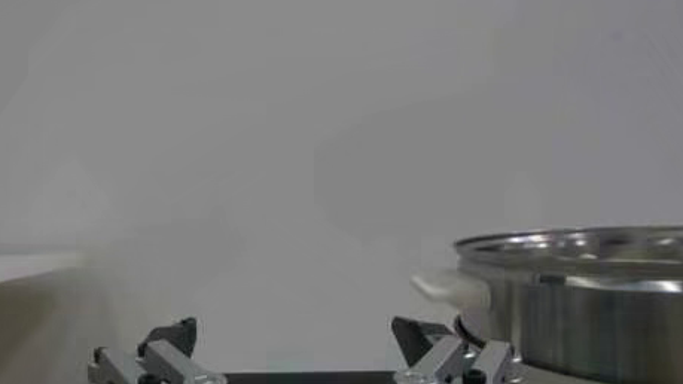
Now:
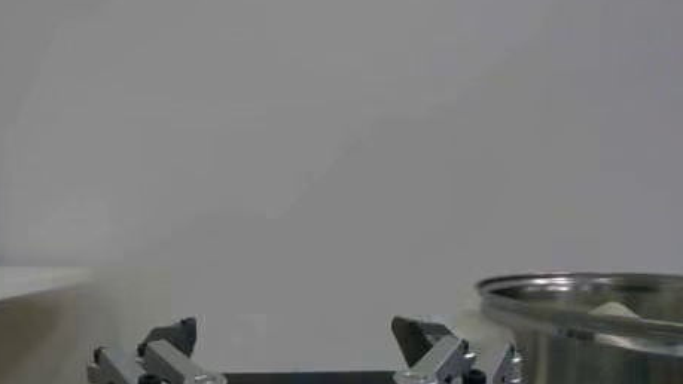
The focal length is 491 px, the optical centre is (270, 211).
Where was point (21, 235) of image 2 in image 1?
[11, 224]
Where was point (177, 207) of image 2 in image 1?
[164, 189]
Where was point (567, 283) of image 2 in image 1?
[543, 240]
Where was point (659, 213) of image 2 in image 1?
[635, 172]
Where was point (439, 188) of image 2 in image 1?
[421, 157]
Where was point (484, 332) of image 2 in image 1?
[460, 288]
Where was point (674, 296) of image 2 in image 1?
[645, 246]
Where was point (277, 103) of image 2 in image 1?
[258, 81]
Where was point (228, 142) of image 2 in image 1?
[211, 121]
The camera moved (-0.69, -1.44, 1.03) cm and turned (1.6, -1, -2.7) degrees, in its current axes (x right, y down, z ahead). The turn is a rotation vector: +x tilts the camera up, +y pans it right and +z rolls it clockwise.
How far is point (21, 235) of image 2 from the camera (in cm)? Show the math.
In image 1: (11, 224)
Lens distortion: small
Without the rotation = (11, 224) rotated by (-1.6, 1, 2.7) degrees = (21, 226)
Disparity in y = 226 - 235 = -9 px, too small to triangulate
Estimated depth ≈ 74.4 cm
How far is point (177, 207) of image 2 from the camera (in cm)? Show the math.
In image 1: (164, 189)
Lens distortion: small
Without the rotation = (164, 189) rotated by (-1.6, 1, 2.7) degrees = (174, 198)
Disparity in y = 198 - 207 = -9 px, too small to triangulate
Estimated depth ≈ 71.1 cm
